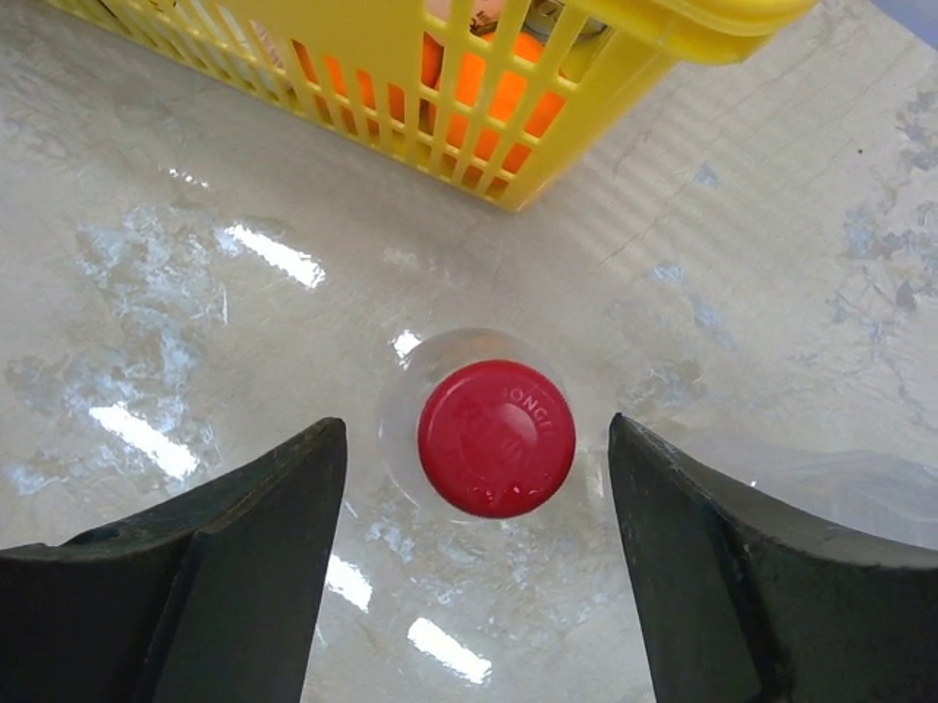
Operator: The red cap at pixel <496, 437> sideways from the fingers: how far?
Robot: The side-to-side move that centers the gripper on the red cap at pixel <496, 437> is 0.2 inches right.
